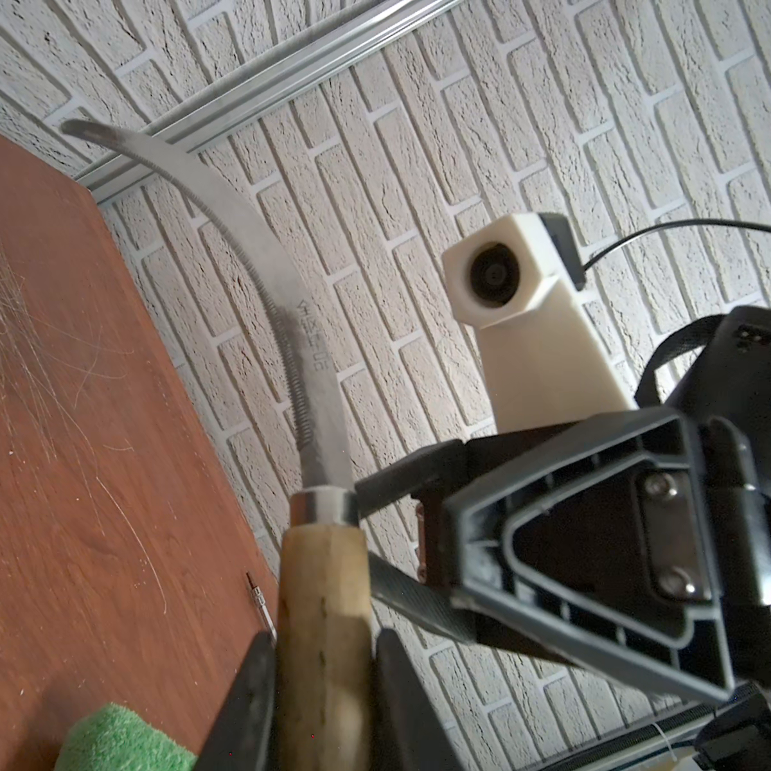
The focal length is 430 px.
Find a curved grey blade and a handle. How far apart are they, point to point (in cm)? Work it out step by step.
Curved grey blade: pixel (318, 437), depth ≈ 9.0 cm
Handle: pixel (326, 584), depth ≈ 8.0 cm
Offset in the image plane ≈ 2.5 cm
Depth offset = 9.0 − 8.0 = 1.0 cm
Straight-line distance = √(offset in the image plane² + depth offset²) = √(2.5² + 1.0²) = 2.7 cm
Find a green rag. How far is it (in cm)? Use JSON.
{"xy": [112, 740], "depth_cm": 20.4}
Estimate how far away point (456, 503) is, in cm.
9.4
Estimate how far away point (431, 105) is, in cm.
55.9
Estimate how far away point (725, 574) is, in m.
0.11
